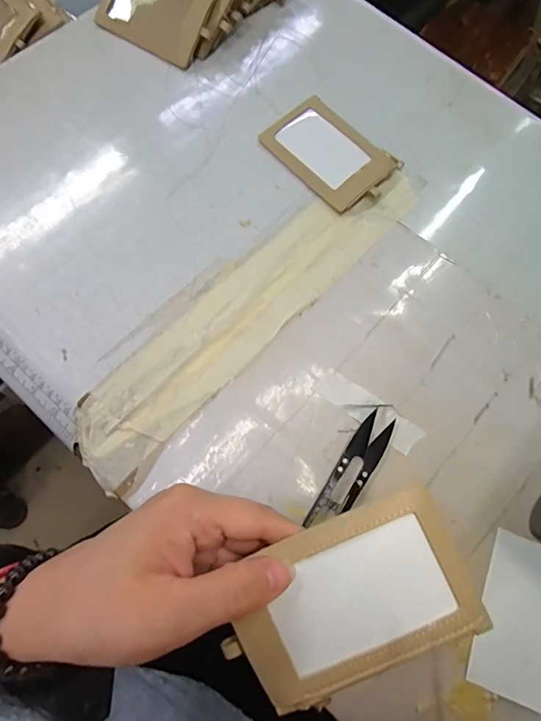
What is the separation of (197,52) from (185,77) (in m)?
0.026

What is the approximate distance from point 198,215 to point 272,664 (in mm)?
328

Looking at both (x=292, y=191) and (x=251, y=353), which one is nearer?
(x=251, y=353)

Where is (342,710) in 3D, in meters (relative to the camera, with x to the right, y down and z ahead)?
(0.046, 0.227, 0.286)

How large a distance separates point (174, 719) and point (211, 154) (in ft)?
1.461

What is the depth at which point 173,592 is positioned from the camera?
0.597 ft

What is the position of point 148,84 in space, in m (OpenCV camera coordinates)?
(-0.119, -0.268, 0.427)

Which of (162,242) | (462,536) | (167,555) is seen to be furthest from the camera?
(162,242)

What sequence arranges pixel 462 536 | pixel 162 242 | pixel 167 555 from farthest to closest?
pixel 162 242 → pixel 462 536 → pixel 167 555

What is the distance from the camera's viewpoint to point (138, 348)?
345 mm

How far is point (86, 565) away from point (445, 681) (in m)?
0.246

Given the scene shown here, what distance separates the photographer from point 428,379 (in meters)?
0.343

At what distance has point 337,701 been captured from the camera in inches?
11.39

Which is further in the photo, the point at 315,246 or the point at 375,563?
the point at 315,246

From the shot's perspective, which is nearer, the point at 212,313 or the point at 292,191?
the point at 212,313

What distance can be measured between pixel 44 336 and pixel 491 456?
35.0 cm

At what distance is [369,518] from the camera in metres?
0.206

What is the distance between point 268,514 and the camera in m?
0.215

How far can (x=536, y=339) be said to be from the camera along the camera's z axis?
0.357m

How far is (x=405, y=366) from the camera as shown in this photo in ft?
1.141

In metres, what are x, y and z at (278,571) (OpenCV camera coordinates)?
(0.004, 0.097, 0.202)

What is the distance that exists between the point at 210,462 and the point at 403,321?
0.190 m

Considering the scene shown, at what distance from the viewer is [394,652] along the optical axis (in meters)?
0.202
